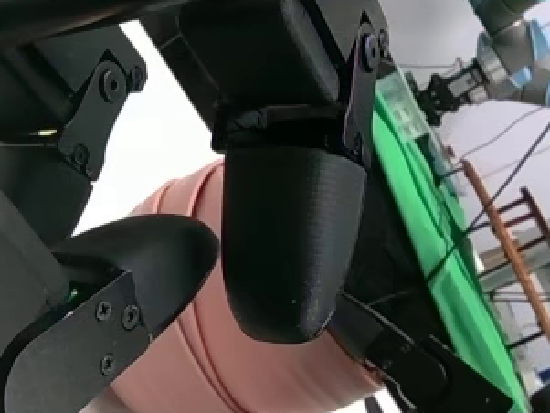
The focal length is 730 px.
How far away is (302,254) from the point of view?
0.436 feet

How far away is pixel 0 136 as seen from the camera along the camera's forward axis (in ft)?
0.465

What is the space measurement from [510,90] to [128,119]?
1238 mm

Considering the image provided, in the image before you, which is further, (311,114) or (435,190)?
(435,190)

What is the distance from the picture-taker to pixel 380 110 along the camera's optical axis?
107.4 centimetres

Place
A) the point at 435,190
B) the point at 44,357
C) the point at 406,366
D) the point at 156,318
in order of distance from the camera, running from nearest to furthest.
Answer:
the point at 44,357, the point at 156,318, the point at 406,366, the point at 435,190

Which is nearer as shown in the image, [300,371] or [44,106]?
[44,106]

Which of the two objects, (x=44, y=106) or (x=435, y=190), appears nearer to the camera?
(x=44, y=106)

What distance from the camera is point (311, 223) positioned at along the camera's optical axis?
0.437 ft

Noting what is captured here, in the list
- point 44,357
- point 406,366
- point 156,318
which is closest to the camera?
point 44,357

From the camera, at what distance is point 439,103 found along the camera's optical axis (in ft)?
4.874

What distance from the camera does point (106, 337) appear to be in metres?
0.112

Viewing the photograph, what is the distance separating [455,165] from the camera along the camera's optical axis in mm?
1540

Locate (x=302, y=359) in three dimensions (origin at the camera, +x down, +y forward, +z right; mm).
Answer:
(56, 271, 10)

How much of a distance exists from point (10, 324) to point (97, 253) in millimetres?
23

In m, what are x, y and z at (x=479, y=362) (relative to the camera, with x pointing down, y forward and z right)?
(0.249, 1.175, 0.328)

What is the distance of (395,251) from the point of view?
108.5 centimetres

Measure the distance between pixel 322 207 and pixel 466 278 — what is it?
121.2 centimetres

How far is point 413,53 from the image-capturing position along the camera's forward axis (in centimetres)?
212.1

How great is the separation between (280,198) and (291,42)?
0.029 metres

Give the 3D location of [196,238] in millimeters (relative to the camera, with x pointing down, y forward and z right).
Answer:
(6, 137, -15)

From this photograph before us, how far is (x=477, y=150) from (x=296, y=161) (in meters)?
2.142
